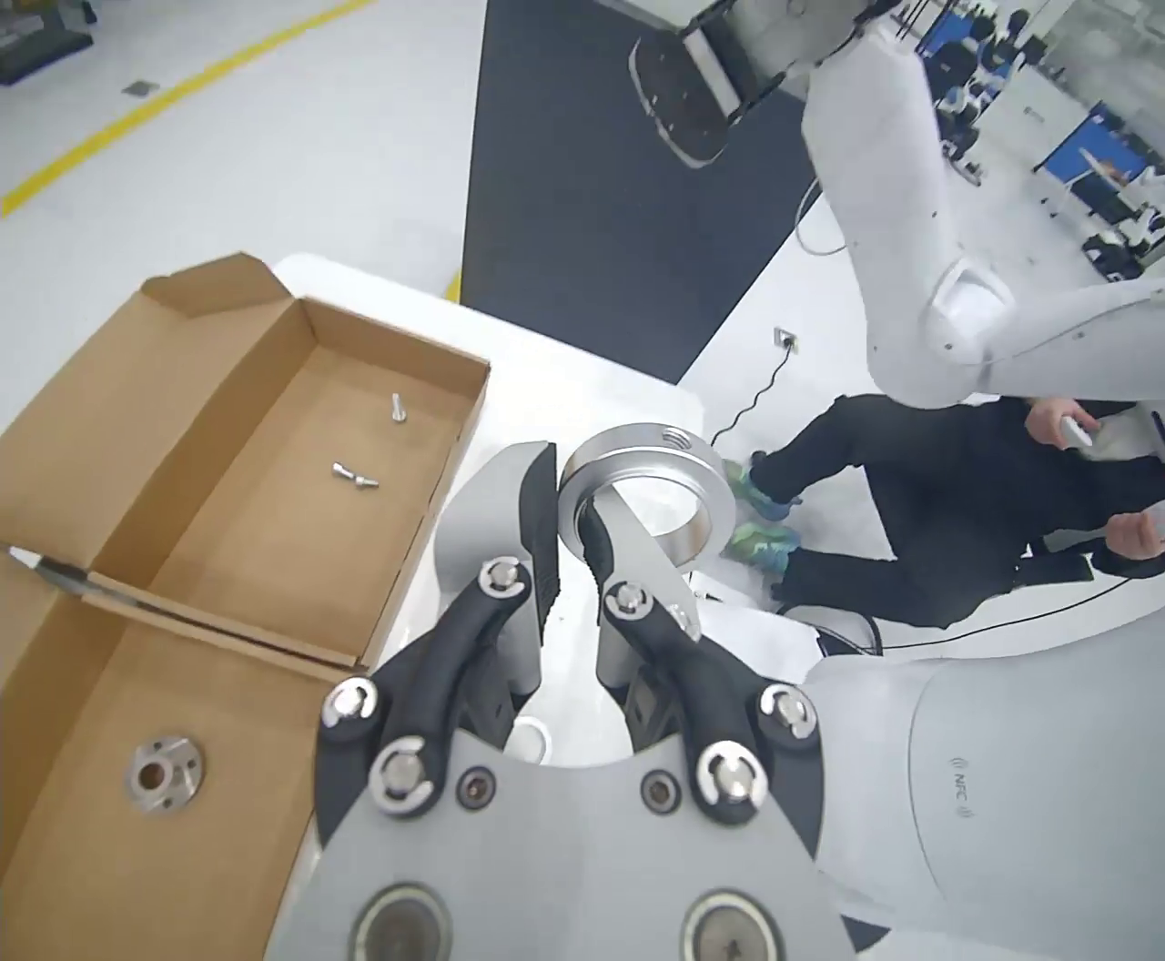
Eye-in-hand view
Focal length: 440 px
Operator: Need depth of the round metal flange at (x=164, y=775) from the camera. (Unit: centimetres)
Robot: About 29.5 centimetres
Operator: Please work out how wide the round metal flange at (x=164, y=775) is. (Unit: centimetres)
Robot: About 4.9 centimetres
